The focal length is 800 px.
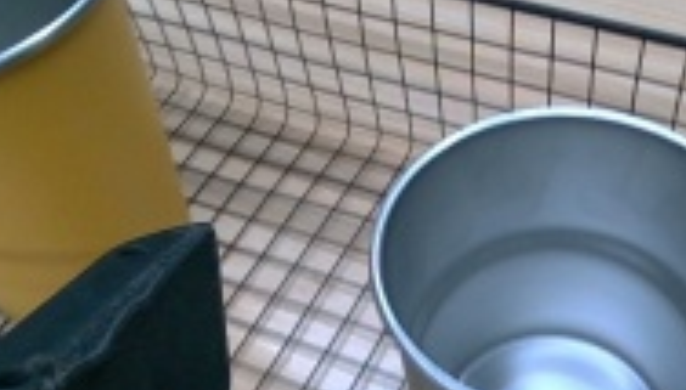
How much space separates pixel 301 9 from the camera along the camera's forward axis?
14.52 inches

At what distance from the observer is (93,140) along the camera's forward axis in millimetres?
201

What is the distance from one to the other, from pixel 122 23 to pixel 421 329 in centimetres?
10.2

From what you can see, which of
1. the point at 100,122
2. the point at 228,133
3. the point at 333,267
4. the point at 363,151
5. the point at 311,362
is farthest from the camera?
the point at 228,133

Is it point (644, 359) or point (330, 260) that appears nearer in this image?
point (644, 359)

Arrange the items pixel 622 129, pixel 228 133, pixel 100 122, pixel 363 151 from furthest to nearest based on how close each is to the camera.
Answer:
pixel 228 133, pixel 363 151, pixel 100 122, pixel 622 129

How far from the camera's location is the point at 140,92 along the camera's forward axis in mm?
216

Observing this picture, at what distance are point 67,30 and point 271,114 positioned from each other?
14.9 centimetres

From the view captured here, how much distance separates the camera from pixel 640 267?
19.4 cm

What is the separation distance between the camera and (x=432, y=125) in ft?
0.997

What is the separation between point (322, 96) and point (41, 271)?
140 mm

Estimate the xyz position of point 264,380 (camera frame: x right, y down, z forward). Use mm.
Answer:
(-22, 55, 240)

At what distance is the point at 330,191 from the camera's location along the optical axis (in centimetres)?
28.8

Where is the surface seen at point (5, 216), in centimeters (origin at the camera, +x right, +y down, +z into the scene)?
(-7.7, 0.6, 20.1)

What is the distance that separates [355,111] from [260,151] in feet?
0.132

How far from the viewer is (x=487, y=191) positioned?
190 millimetres

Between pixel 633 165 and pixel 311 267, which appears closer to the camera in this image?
pixel 633 165

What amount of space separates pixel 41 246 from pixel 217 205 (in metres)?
0.087

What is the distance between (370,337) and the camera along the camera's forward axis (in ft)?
0.796

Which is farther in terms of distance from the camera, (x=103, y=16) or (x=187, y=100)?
(x=187, y=100)

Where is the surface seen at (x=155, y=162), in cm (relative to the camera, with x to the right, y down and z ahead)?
(-5.0, -0.9, 22.8)

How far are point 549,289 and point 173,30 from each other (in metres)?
0.225

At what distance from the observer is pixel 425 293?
0.635ft
